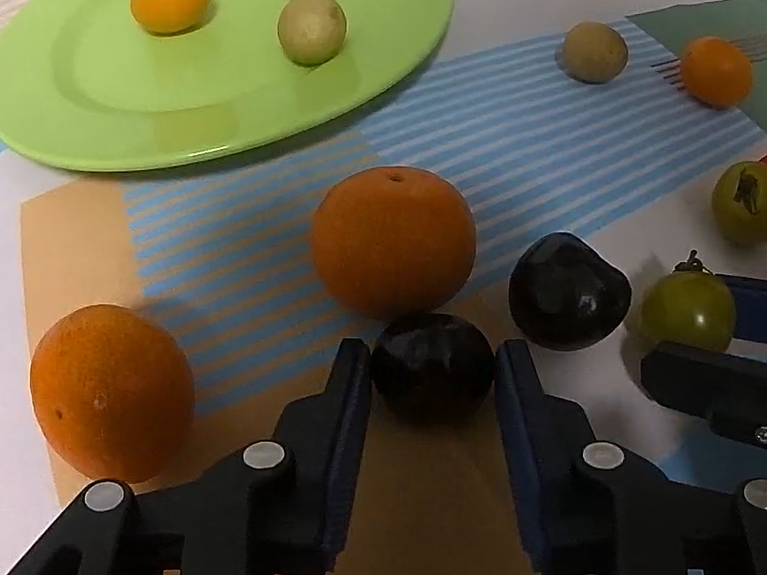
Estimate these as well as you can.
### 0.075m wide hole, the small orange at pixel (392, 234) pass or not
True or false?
true

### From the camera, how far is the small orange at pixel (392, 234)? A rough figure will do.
about 0.12m

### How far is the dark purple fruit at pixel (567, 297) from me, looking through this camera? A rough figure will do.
about 0.12m

